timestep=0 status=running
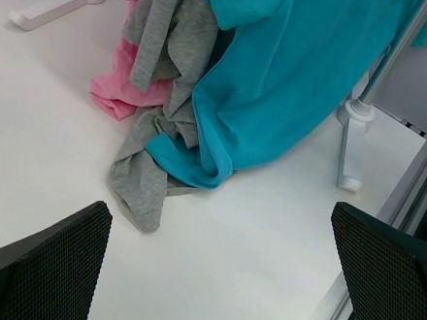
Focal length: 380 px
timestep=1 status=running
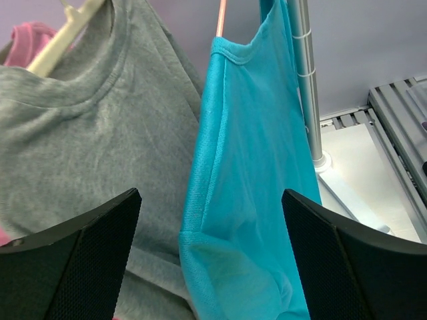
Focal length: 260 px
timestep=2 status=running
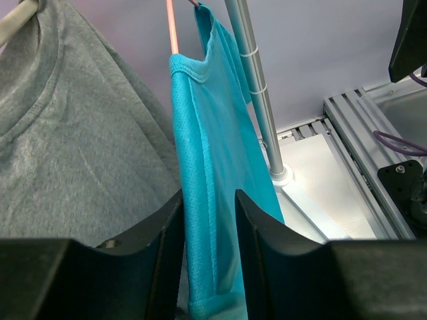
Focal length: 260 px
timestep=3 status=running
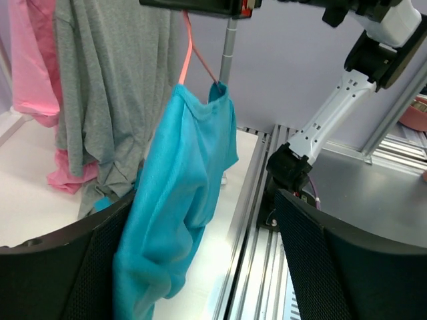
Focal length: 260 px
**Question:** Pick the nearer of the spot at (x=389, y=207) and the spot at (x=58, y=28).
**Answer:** spot at (x=58, y=28)

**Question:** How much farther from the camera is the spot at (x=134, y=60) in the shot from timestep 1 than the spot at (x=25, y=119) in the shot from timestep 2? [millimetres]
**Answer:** 92

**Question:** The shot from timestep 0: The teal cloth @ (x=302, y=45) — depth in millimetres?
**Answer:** 440

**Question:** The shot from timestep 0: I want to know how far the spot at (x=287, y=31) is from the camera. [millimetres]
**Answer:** 409

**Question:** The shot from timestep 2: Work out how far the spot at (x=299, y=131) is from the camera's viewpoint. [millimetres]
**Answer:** 616

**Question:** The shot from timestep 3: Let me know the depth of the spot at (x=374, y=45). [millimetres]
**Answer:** 477

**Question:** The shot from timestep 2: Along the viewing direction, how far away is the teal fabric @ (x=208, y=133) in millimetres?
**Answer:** 143

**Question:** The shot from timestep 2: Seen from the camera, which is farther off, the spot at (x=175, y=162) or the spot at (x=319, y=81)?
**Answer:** spot at (x=319, y=81)

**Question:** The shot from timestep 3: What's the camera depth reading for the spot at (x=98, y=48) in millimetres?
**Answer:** 421

